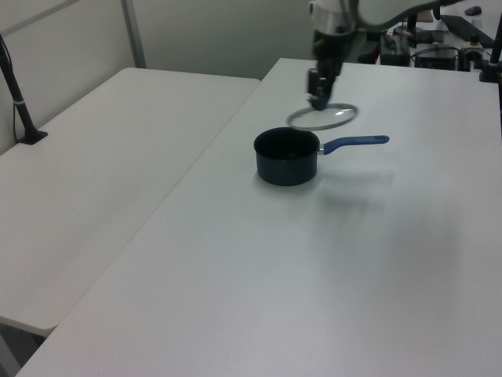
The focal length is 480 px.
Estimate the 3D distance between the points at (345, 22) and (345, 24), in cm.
0.5
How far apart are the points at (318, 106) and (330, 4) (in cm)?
23.2
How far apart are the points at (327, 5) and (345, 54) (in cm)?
11.8
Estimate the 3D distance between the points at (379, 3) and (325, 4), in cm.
15.2
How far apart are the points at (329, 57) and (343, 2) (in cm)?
11.7
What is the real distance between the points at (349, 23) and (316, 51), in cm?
9.3
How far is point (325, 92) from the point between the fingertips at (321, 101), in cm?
3.2
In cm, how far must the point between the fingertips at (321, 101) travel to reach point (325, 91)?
3.3
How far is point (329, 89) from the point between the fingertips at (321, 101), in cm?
3.6
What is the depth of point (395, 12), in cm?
82.1
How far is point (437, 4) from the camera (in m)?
0.81
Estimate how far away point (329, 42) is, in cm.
98.5
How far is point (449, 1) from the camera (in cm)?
80.0
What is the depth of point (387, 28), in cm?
85.6
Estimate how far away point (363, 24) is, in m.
0.86
